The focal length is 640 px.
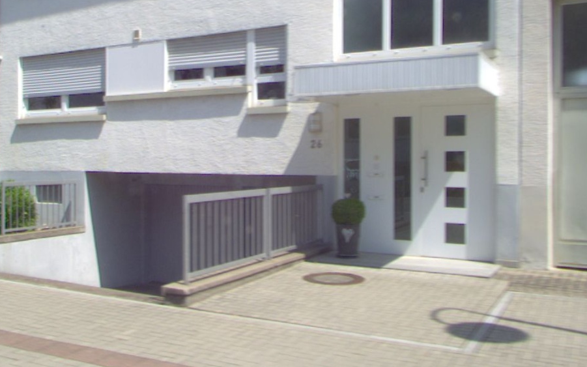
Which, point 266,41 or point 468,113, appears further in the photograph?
point 266,41

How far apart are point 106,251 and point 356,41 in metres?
6.38

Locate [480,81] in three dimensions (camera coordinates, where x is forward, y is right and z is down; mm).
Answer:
(7656, 2109, -1132)

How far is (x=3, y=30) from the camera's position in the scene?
13.1 meters

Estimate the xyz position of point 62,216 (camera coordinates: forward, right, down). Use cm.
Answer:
(1251, -469, 66)

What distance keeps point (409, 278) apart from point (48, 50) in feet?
28.4

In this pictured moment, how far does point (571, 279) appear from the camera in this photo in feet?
27.6

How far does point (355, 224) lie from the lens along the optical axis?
9271mm

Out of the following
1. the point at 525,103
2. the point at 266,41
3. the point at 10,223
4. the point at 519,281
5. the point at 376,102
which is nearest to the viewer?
the point at 519,281

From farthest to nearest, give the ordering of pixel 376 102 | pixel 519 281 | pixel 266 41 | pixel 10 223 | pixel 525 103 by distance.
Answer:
pixel 10 223
pixel 266 41
pixel 376 102
pixel 525 103
pixel 519 281

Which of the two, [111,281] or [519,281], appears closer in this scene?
[519,281]

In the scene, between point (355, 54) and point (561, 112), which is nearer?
point (561, 112)

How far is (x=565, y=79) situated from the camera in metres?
8.94

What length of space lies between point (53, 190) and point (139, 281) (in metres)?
2.72

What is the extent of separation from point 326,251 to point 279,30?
3495 mm

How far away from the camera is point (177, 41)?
37.0ft

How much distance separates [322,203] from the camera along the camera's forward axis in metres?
9.96

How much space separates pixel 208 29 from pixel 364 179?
3688 millimetres

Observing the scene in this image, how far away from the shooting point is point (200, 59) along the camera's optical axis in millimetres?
11052

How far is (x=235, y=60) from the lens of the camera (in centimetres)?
1077

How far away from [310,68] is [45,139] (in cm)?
604

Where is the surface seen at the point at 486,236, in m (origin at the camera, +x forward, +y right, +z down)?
(9.25, 2.61, 0.69)

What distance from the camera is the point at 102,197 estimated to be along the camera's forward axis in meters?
12.6
